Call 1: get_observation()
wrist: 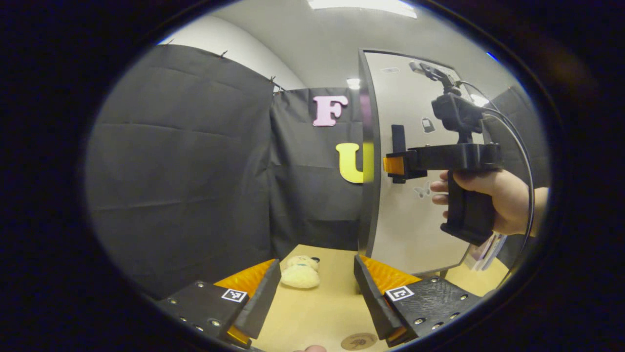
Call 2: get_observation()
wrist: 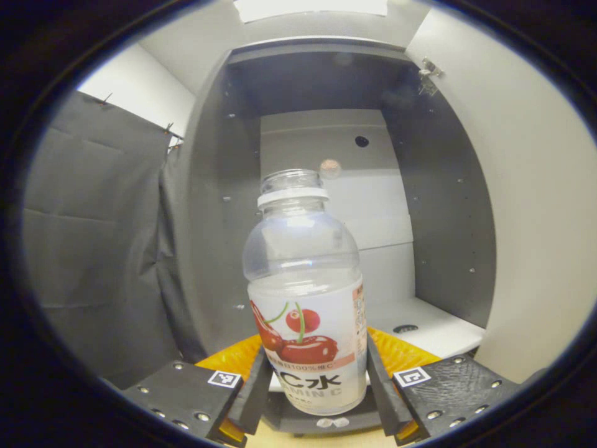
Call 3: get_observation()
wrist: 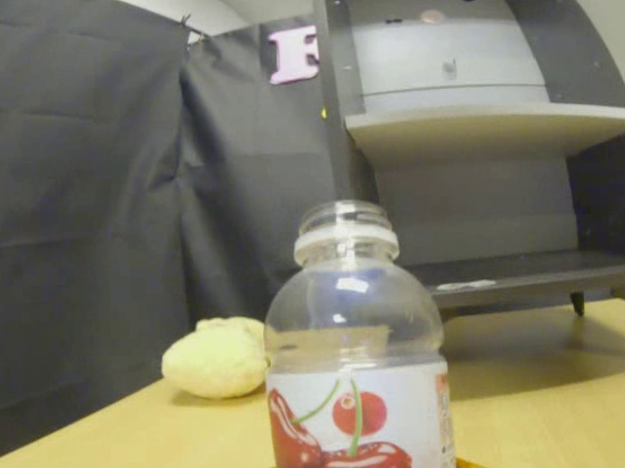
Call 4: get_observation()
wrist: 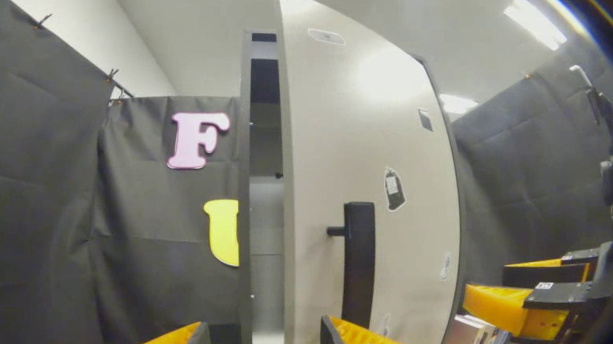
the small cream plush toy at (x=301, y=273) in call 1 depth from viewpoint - 427 mm
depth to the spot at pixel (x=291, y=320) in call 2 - 87 mm
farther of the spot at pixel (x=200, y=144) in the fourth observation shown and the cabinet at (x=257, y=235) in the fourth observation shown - The spot at pixel (x=200, y=144) in the fourth observation shown
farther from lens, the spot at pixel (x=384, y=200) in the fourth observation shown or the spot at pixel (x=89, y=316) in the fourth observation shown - The spot at pixel (x=89, y=316) in the fourth observation shown
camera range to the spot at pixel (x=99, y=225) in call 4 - 768 mm
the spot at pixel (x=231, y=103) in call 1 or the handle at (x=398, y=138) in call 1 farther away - The spot at pixel (x=231, y=103) in call 1
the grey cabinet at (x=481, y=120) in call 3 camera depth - 326 mm
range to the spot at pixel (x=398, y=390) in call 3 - 85 mm
